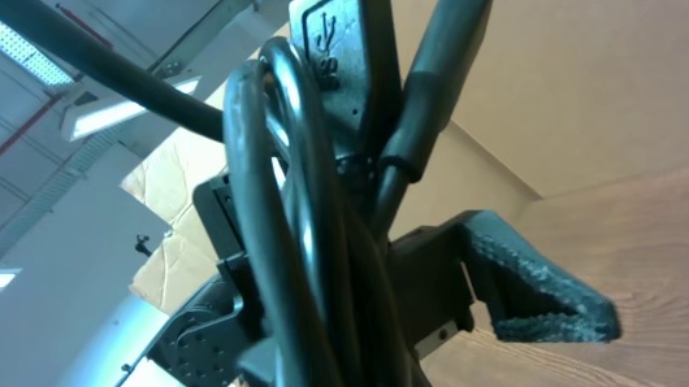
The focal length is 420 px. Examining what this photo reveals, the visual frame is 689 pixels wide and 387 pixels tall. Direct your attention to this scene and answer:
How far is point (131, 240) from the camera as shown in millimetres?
4230

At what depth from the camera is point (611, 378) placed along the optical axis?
0.533 metres

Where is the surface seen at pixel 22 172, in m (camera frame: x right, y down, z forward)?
(-3.027, -0.202, 4.086)

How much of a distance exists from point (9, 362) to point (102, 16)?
127.83 inches

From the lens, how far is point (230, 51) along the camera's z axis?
471.3 cm

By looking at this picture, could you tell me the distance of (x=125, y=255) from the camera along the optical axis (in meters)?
4.190

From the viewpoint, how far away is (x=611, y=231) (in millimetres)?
726

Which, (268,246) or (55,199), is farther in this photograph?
(55,199)

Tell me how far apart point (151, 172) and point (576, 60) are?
1080 mm

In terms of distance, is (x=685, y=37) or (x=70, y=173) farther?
(x=70, y=173)

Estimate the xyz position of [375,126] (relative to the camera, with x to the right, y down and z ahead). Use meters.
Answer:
(0.008, -0.018, 0.114)

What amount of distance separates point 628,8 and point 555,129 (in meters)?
0.303

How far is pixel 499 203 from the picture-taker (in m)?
1.092

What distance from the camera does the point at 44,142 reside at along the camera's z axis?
4.122 m

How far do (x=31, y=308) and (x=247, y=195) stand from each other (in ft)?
16.349

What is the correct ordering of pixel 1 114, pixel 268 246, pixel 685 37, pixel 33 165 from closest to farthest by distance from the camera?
pixel 268 246 < pixel 685 37 < pixel 1 114 < pixel 33 165

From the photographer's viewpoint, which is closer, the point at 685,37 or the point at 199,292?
the point at 199,292

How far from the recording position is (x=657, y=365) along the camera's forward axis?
48.7cm

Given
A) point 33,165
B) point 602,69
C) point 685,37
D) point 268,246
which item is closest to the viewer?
point 268,246

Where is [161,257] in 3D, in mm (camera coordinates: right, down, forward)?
(-486, 172, 1147)

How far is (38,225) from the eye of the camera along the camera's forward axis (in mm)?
4169

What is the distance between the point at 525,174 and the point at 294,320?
1.057 metres

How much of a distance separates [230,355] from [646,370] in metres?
0.510
